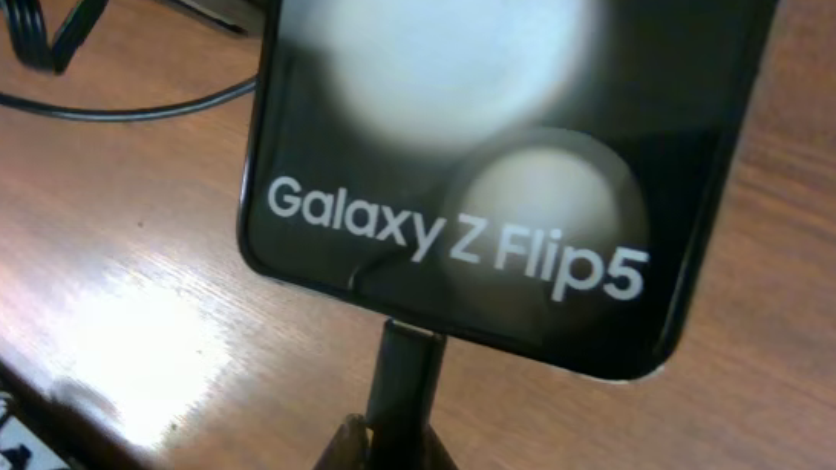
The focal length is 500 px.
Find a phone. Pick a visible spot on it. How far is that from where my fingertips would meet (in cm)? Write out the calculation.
Where the fingertips would meet: at (389, 439), depth ~ 9.5 cm
Phone: at (498, 121), depth ~ 7.2 cm
Ahead = object depth - fingertip depth = 7.2 - 9.5 = -2.3 cm
Right of the fingertips ~ 1.6 cm
Down from the fingertips ~ -5.4 cm
Straight-line distance = sqrt(ahead**2 + right**2 + down**2) = sqrt((-2.3)**2 + 1.6**2 + (-5.4)**2) = 6.1 cm
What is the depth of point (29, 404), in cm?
39.7
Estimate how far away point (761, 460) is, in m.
0.23
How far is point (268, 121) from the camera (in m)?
0.08
